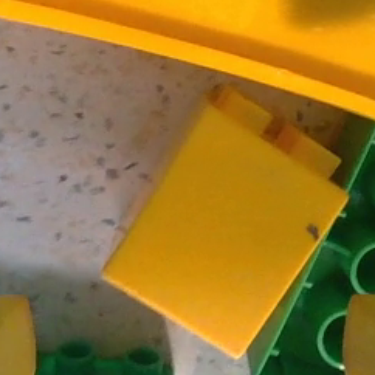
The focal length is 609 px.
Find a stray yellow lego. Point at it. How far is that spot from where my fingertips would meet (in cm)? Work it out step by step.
Where the fingertips would meet: at (189, 327), depth ≈ 9.3 cm
Stray yellow lego: at (225, 228), depth ≈ 11.3 cm
Ahead = object depth - fingertip depth = 11.3 - 9.3 = 2.0 cm
Right of the fingertips ≈ 0.7 cm
Down from the fingertips ≈ -1.1 cm
Total distance = sqrt(ahead^2 + right^2 + down^2) = sqrt(2.0^2 + 0.7^2 + (-1.1)^2) = 2.4 cm
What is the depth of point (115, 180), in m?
0.145
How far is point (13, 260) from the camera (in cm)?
14.8
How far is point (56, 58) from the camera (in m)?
0.142
